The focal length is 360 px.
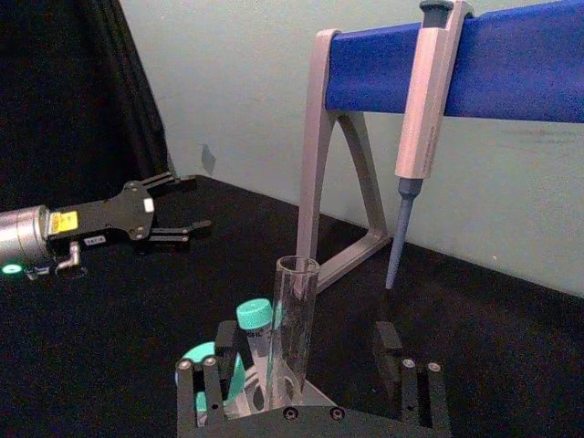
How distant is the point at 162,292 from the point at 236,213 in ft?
0.77

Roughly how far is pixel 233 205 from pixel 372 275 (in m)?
0.34

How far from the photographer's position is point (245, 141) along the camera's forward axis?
70.9 centimetres

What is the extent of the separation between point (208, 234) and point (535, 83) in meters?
0.29

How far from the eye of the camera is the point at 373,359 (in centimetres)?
33.0

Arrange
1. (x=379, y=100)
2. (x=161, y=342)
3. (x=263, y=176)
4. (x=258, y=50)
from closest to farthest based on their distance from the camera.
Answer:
1. (x=379, y=100)
2. (x=161, y=342)
3. (x=258, y=50)
4. (x=263, y=176)

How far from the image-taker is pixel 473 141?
38.4 cm

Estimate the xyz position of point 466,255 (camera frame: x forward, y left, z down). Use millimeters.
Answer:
(444, -220, 46)

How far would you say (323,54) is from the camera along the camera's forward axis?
0.34 m

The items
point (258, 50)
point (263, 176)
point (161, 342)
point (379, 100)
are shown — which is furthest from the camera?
point (263, 176)

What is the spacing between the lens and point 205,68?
0.70 meters

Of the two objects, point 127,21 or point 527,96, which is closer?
point 527,96

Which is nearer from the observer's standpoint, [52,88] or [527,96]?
[527,96]

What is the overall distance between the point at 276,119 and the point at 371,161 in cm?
24.2

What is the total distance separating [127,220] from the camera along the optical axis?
1.158 feet

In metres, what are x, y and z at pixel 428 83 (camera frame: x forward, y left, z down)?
(0.242, -0.094, -0.092)

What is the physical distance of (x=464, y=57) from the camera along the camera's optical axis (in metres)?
0.25

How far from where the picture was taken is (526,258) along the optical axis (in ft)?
1.29

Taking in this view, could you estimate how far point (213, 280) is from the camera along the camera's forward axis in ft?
1.54

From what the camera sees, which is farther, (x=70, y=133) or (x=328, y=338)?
(x=70, y=133)

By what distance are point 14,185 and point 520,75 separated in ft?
3.15

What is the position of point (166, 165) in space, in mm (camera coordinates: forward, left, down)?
(1006, 345, -151)

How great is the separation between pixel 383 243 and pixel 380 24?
10.62 inches
